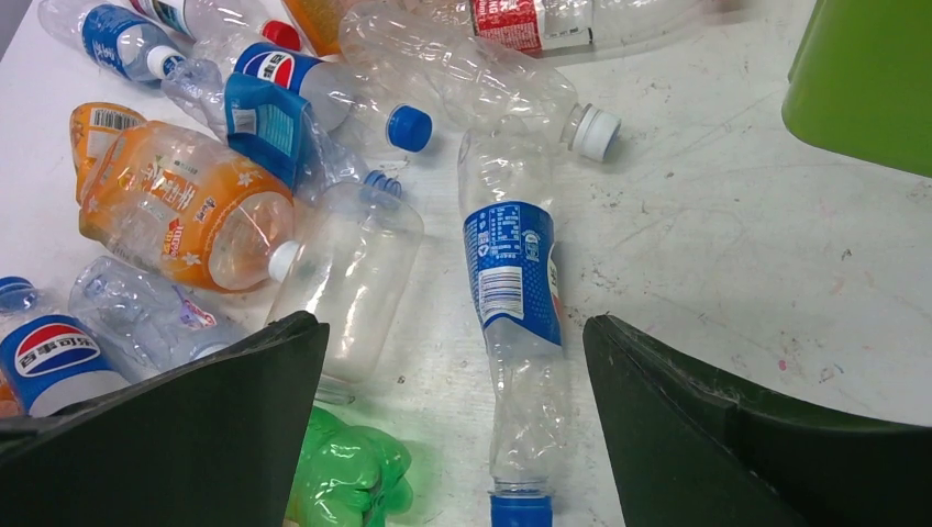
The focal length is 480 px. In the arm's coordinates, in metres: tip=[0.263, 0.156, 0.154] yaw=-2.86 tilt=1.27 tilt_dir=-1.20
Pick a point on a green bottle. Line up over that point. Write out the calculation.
Green bottle: pixel (351, 489)
Where the gripper would land: (523, 379)
Error right in the image ≈ -0.080 m
Error up in the image ≈ -0.055 m
Image right, in the arm's axes = (cos(yaw), sin(yaw)) = (cos(-2.86), sin(-2.86)) = (-0.961, -0.278)
Image up, in the arm's axes = (-sin(yaw), cos(yaw)) = (0.278, -0.961)
Move = error right × image right + error up × image up = -0.080 × (-0.961, -0.278) + (-0.055) × (0.278, -0.961) = (0.062, 0.075) m
Target = tip + move = (0.263, 0.156) + (0.062, 0.075) = (0.325, 0.231) m
Length of the move = √(0.062² + 0.075²) = 0.097 m
Lined up before moving (within 0.02 m)? 0.097 ≥ 0.02, so no
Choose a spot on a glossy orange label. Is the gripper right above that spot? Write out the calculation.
Glossy orange label: pixel (159, 189)
Where the gripper would land: (523, 379)
Error right in the image ≈ -0.253 m
Error up in the image ≈ 0.140 m
Image right, in the arm's axes = (cos(yaw), sin(yaw)) = (cos(-2.86), sin(-2.86)) = (-0.961, -0.278)
Image up, in the arm's axes = (-sin(yaw), cos(yaw)) = (0.278, -0.961)
Move = error right × image right + error up × image up = -0.253 × (-0.961, -0.278) + 0.140 × (0.278, -0.961) = (0.282, -0.064) m
Target = tip + move = (0.263, 0.156) + (0.282, -0.064) = (0.545, 0.092) m
Length of the move = √(0.282² + (-0.064)²) = 0.289 m
Lined up (within 0.02 m)? 0.289 ≥ 0.02, so no
